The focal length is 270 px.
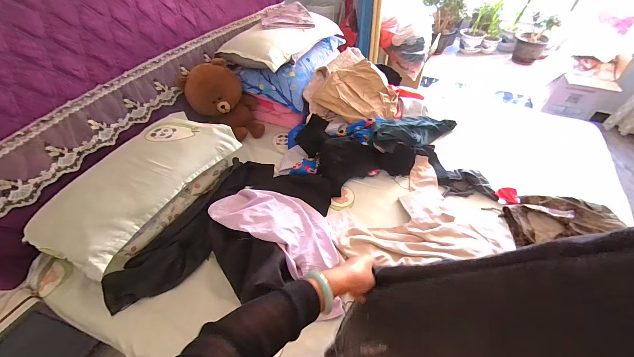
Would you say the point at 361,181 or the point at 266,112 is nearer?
the point at 361,181

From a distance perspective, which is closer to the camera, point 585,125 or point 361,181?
point 361,181

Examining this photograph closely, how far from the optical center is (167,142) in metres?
1.106

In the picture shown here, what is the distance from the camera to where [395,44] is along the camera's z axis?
8.054 feet

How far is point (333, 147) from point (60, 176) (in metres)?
1.085

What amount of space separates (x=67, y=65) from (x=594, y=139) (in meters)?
2.520

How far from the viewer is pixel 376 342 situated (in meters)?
0.509

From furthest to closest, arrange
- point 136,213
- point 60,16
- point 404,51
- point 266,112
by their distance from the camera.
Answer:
point 404,51 → point 266,112 → point 60,16 → point 136,213

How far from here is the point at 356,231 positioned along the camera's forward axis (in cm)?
99.1

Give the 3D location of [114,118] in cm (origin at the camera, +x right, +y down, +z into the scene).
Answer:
(-85.1, -25.4, 114.6)

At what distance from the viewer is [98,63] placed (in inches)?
44.21

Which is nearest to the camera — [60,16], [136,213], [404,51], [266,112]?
[136,213]

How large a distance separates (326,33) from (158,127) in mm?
1054

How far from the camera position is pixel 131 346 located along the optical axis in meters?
0.828

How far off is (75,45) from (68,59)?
0.198ft

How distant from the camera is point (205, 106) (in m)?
1.397

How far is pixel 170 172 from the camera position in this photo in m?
1.037

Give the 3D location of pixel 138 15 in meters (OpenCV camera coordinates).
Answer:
(-0.792, -0.722, 1.212)

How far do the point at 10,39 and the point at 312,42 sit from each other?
120.1 cm

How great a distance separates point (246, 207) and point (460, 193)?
0.905 meters

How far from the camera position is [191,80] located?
133.9 centimetres

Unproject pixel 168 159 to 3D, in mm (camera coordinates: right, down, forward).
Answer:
(-582, -74, 1071)

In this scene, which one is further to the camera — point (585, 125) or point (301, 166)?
point (585, 125)
